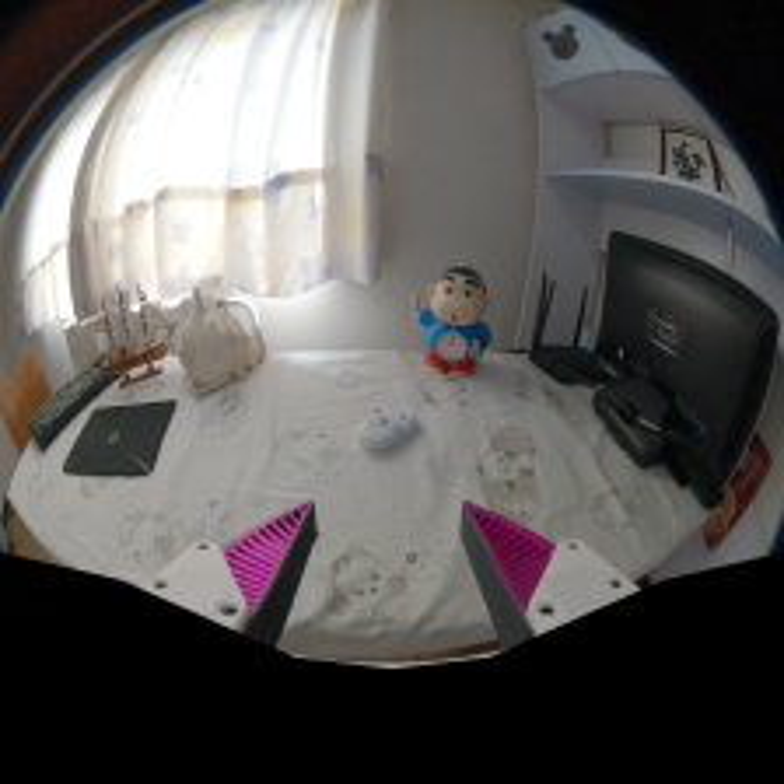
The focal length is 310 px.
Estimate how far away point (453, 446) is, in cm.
45.2
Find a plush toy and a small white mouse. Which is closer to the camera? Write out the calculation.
Plush toy: pixel (460, 334), depth ≈ 59.2 cm
Small white mouse: pixel (386, 428), depth ≈ 44.7 cm
Compare the depths: 44.7 < 59.2
Closer: small white mouse
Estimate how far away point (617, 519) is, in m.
0.32
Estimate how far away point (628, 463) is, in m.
0.42
